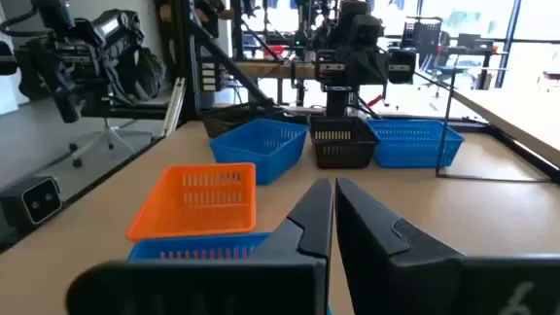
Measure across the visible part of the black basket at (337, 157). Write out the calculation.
True size ≈ 10.5 cm
Opposite edges: (313, 142), (377, 142)
Size in pixels = 377 − 313 = 64 px
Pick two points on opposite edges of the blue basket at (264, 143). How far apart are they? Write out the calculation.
True size ≈ 14.6 cm
Opposite edges: (209, 142), (298, 157)
Size in pixels = √((298 − 209)² + (157 − 142)²) = 90 px
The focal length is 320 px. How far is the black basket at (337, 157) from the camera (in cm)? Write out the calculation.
Distance = focal length × true size ÷ size in pixels = 320 × 10.5 ÷ 64 = 52.5 cm
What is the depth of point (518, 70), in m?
3.074
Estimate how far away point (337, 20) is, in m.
0.576
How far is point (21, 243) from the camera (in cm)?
34.2
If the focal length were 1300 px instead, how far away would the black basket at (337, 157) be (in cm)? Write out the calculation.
Distance = focal length × true size ÷ size in pixels = 1300 × 10.5 ÷ 64 = 213.3 cm
